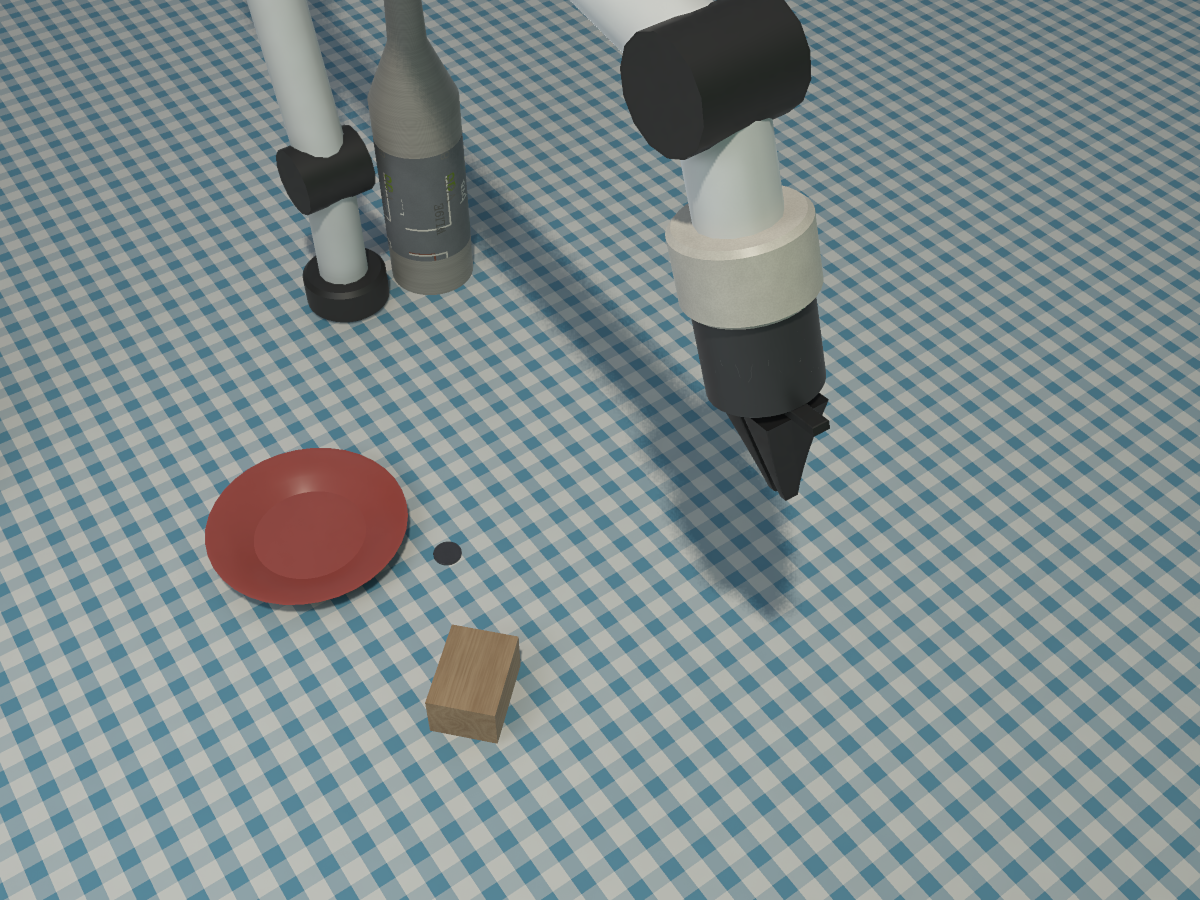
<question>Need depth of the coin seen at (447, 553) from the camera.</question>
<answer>approximately 966 millimetres</answer>
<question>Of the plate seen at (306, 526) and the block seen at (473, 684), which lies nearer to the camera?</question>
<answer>the block</answer>
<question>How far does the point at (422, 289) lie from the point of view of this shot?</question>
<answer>approximately 1162 millimetres</answer>
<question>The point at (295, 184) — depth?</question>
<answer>approximately 1041 millimetres</answer>
